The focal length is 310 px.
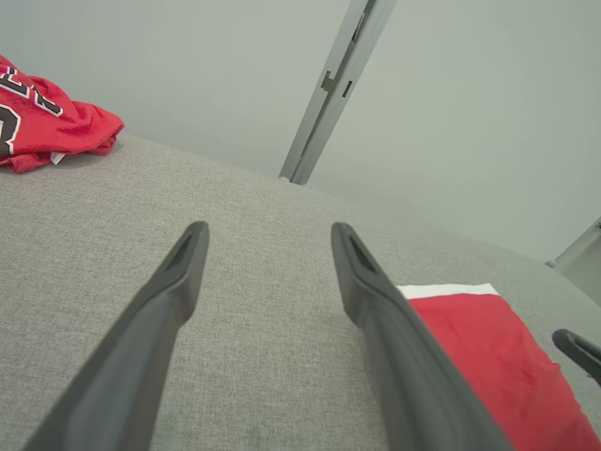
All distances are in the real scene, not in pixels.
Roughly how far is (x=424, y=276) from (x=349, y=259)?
1.021ft

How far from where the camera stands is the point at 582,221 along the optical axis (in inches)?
40.96

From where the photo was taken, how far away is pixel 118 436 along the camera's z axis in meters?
0.049

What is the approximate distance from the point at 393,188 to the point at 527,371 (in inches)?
25.46

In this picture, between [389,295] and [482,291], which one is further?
[482,291]

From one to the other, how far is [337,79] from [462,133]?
349mm

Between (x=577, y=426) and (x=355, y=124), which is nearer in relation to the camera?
(x=577, y=426)

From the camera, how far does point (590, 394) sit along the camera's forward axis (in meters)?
0.327

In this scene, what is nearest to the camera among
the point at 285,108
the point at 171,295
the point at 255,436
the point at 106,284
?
the point at 171,295

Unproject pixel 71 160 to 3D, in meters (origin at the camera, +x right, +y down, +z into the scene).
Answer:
(-0.231, -0.066, 0.276)

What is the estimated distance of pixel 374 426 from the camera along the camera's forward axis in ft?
0.661

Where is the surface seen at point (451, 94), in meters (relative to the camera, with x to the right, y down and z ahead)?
(0.337, -0.297, 0.716)

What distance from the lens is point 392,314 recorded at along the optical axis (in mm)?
74

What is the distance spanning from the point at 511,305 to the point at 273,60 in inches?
22.31

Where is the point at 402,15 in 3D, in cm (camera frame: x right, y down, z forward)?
(20.0, -41.4, 60.5)

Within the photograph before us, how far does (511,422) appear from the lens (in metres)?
0.198

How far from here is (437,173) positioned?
83.2cm

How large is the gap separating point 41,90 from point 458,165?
87.2 cm

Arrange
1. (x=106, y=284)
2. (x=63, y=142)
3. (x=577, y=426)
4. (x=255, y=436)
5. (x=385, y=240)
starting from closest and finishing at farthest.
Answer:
(x=255, y=436) → (x=106, y=284) → (x=577, y=426) → (x=63, y=142) → (x=385, y=240)

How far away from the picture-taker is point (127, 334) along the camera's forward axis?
60 mm

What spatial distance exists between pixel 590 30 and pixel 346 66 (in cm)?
56.6

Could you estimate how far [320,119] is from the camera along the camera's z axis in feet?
2.300

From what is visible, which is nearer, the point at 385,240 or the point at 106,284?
the point at 106,284
